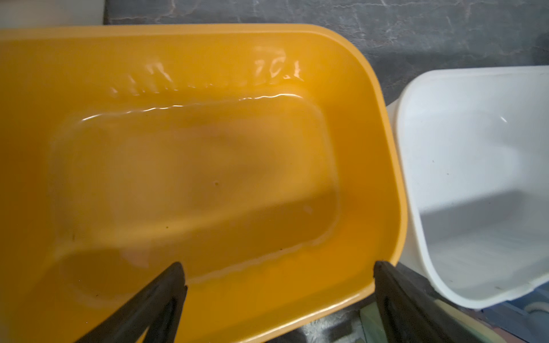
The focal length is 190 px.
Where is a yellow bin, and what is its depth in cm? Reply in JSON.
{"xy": [201, 145], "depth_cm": 16.1}
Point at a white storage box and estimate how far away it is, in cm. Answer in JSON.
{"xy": [469, 120], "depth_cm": 23.6}
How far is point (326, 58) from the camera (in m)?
0.141
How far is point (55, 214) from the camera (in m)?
0.134
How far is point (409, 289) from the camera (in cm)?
6.8
